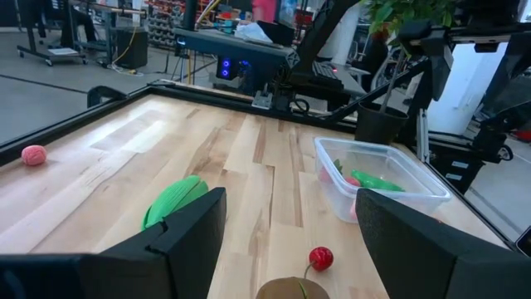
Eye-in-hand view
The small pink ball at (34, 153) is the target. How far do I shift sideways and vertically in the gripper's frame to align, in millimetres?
You'd move 328 millimetres left and 69 millimetres down.
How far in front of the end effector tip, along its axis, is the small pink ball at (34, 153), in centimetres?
24.1 centimetres or so.
